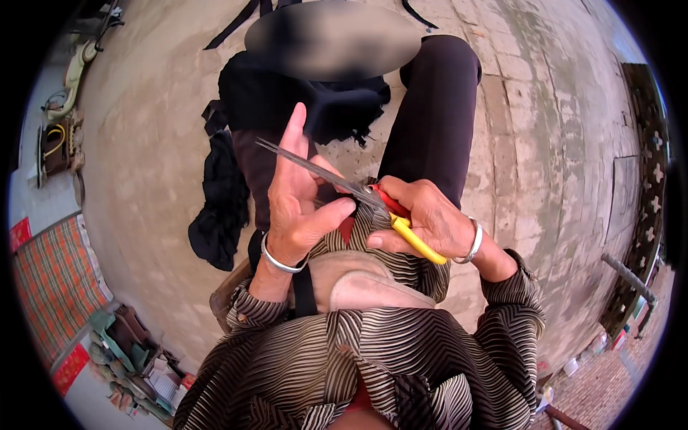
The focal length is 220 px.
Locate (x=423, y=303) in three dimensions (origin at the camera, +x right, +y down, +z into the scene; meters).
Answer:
(0.119, 0.132, 0.301)

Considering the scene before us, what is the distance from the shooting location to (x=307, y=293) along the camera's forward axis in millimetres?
287

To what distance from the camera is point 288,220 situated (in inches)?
7.80

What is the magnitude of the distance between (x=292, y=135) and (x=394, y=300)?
23.5 cm

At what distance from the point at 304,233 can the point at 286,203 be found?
3.3cm

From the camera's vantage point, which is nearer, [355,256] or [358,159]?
[355,256]

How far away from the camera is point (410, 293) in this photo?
0.953ft

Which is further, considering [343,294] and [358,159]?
[358,159]

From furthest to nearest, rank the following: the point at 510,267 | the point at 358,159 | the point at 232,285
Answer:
the point at 358,159 > the point at 232,285 > the point at 510,267

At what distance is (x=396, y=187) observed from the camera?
0.215 m

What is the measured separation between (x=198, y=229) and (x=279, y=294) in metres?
0.779

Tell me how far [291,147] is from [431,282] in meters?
0.262

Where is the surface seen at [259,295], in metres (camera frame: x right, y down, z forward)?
(-0.110, 0.101, 0.254)

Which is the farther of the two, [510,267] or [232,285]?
[232,285]

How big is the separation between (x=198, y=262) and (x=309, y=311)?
0.984 m

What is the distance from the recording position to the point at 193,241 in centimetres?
86.3

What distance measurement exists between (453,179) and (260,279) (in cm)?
30.4

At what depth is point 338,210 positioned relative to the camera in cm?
19.1

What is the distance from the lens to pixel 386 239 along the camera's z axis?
0.198m

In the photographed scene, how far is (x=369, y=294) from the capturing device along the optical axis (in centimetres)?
27.1

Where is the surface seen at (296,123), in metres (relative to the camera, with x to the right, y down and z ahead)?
(-0.045, -0.085, 0.187)

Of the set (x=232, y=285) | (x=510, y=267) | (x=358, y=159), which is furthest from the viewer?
(x=358, y=159)

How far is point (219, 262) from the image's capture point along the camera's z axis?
869mm
